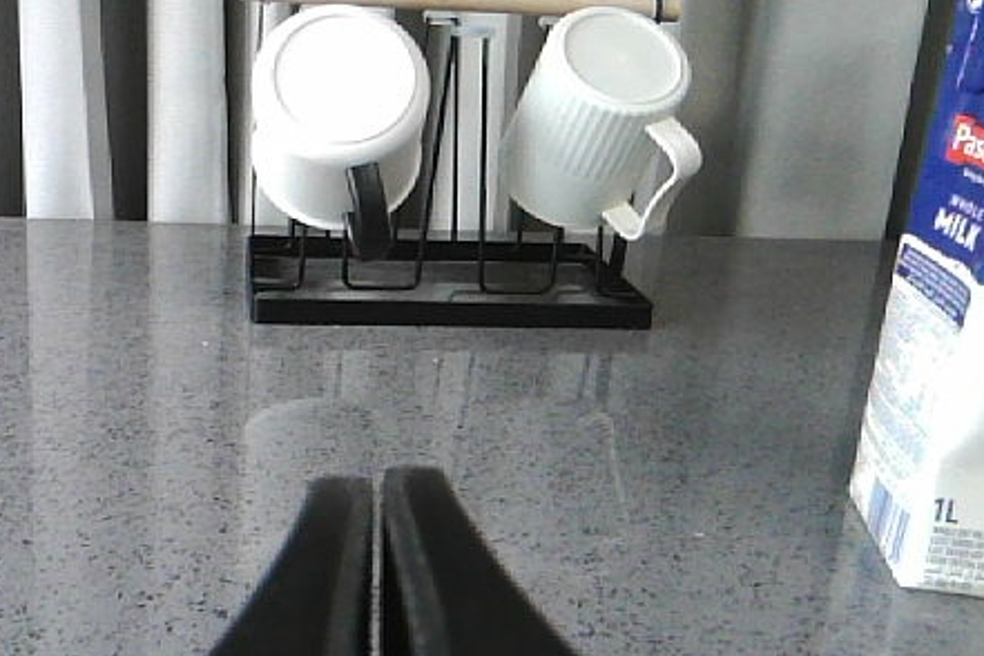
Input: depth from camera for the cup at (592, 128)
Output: Around 55.5 centimetres.
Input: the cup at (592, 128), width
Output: Close to 10.0 centimetres.
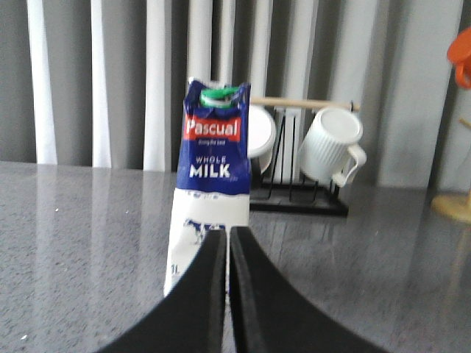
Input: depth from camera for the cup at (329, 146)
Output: Around 55.4 centimetres.
